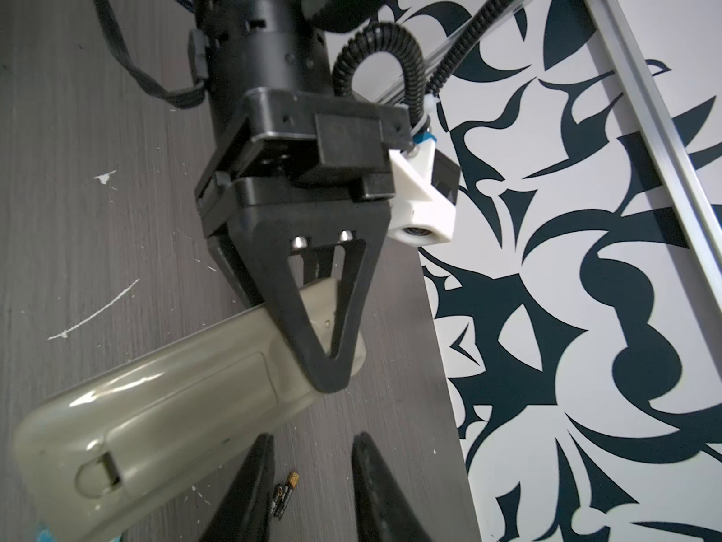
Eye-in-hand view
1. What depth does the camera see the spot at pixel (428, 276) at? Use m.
0.747
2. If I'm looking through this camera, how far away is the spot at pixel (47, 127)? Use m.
0.232
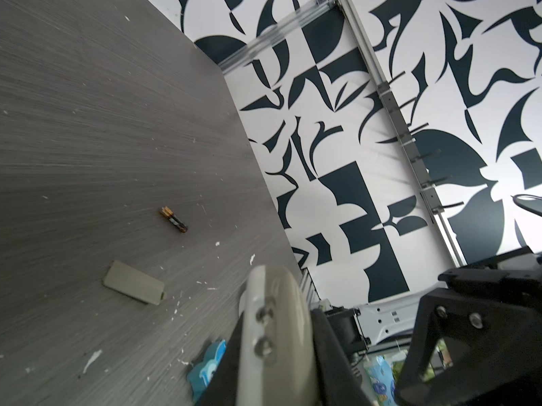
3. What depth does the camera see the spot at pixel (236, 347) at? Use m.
0.072
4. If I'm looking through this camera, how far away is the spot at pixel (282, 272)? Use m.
0.076
